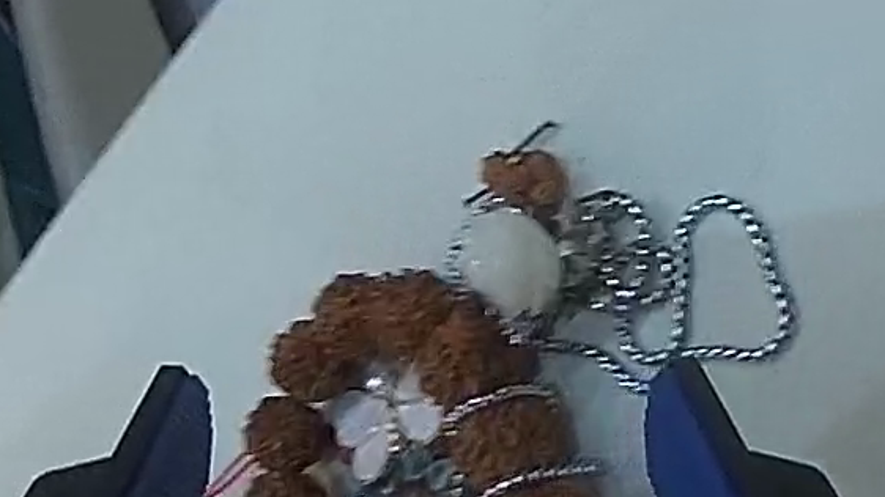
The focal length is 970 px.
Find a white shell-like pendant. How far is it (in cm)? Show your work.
Pixel: (506, 260)
Edge pixels: (466, 222), (556, 301)
Size in the image = sqrt((556 - 466)**2 + (301 - 222)**2) = 120 px
Physical size ~ 2.1 cm
Distance from the camera = focal length * physical size / size in the image = 970 * 2.1 / 120 = 17.0 cm
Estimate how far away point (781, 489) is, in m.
0.09
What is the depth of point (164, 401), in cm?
10.4
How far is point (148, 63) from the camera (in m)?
0.86
